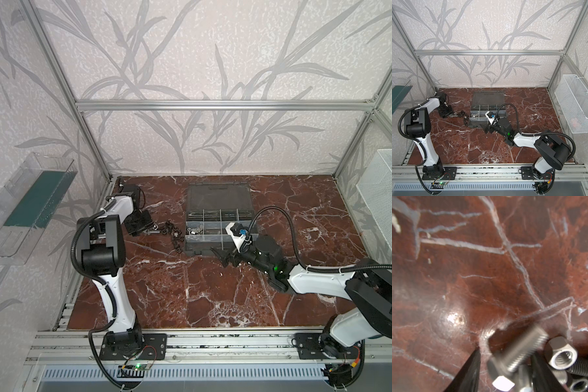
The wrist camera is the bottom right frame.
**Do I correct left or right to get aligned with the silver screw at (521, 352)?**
It's right for the silver screw at (521, 352).

